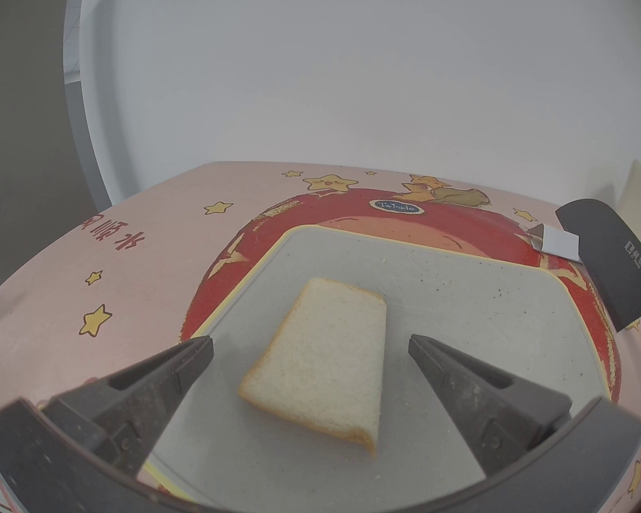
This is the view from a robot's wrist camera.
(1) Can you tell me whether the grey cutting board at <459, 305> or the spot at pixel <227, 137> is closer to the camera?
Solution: The grey cutting board at <459, 305>.
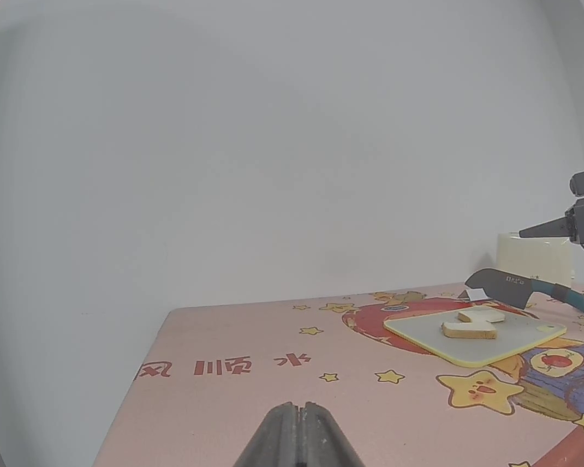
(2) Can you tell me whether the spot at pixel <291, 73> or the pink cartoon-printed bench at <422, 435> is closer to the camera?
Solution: The pink cartoon-printed bench at <422, 435>.
